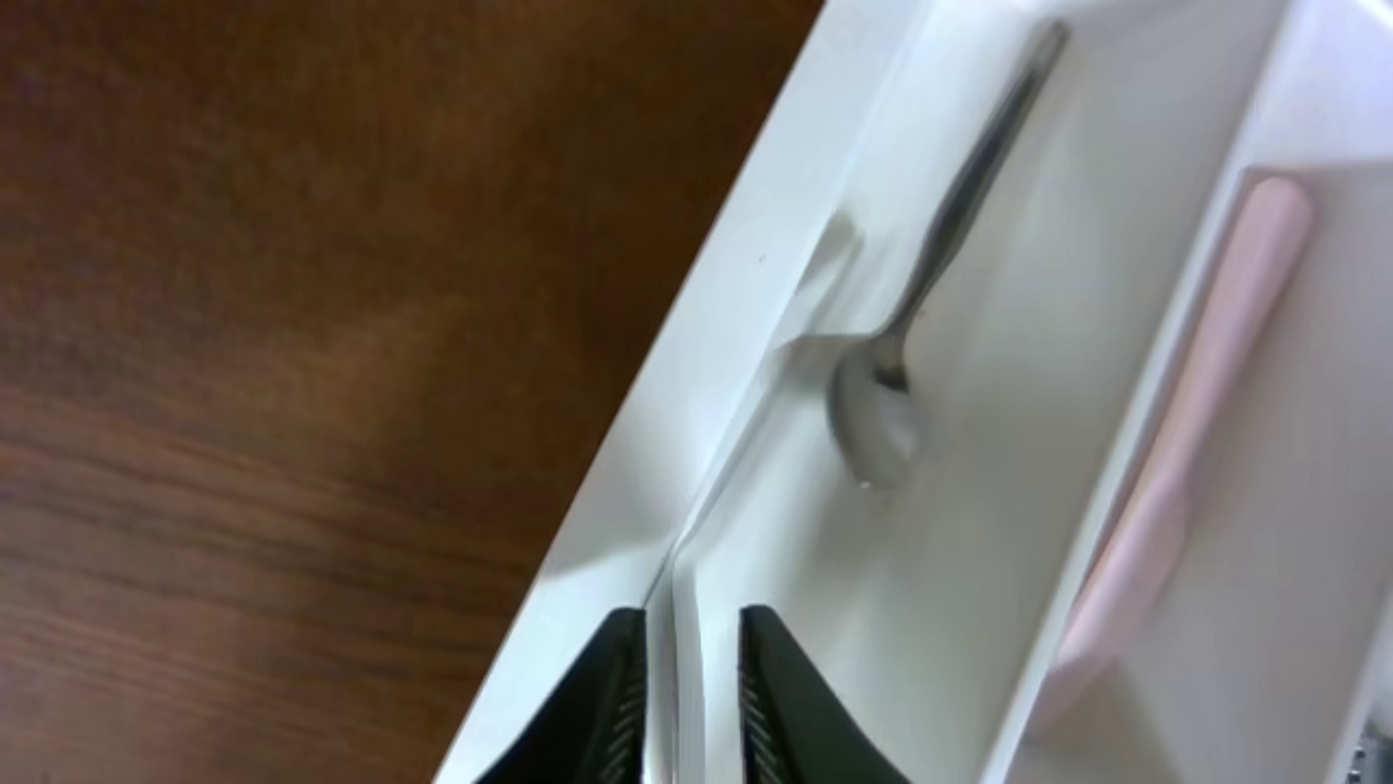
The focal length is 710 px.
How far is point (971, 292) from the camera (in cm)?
18.3
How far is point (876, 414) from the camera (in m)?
0.173
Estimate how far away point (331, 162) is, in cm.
15.1
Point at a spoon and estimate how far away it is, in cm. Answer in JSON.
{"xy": [873, 414], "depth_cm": 17.3}
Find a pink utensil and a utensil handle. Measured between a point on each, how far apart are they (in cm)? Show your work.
Pink utensil: at (1128, 576), depth ≈ 19.2 cm
Utensil handle: at (974, 177), depth ≈ 18.4 cm
Offset in the image plane ≈ 11.6 cm
Depth offset = 19.2 − 18.4 = 0.8 cm
Distance = √(offset in the image plane² + depth offset²) = √(11.6² + 0.8²) = 11.6 cm
